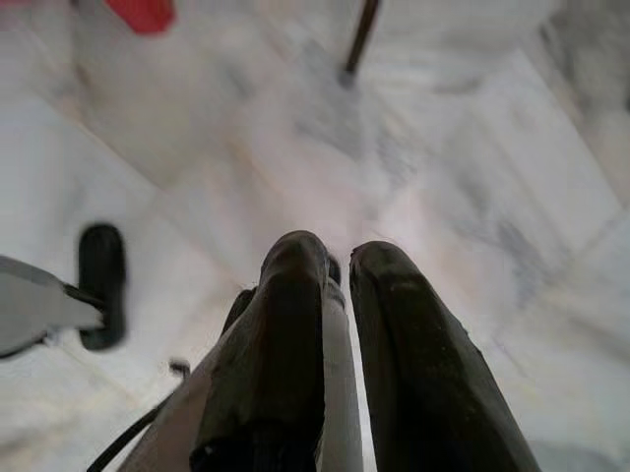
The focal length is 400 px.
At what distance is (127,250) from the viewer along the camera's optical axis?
2.054 ft

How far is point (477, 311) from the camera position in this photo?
0.65 m

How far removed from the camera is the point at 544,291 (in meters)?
0.66

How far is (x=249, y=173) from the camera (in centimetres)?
62.9

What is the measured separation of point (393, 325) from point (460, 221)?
629mm

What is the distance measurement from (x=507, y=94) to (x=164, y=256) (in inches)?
24.31

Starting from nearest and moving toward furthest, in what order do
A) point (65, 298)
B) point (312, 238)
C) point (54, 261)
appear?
point (312, 238)
point (65, 298)
point (54, 261)

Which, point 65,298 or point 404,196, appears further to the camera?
point 404,196

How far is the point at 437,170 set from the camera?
2.108 ft

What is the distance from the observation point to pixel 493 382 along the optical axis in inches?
2.48

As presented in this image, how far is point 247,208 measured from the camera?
63.0 cm

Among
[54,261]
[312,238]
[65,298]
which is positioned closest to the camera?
[312,238]

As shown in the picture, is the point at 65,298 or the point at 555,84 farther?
the point at 555,84

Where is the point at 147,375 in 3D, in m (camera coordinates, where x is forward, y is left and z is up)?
(0.634, 0.258, -0.238)

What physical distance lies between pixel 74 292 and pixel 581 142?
80.5 centimetres

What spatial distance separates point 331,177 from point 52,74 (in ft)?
1.50

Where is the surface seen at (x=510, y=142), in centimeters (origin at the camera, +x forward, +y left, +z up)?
(64.8, -33.7, 14.2)

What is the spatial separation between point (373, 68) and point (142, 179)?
1.337ft

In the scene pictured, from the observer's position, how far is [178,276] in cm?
62.9

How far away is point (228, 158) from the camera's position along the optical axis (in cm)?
62.6

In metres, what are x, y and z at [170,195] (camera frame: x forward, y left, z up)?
(0.625, 0.216, 0.051)

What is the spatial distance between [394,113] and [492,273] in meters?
0.31
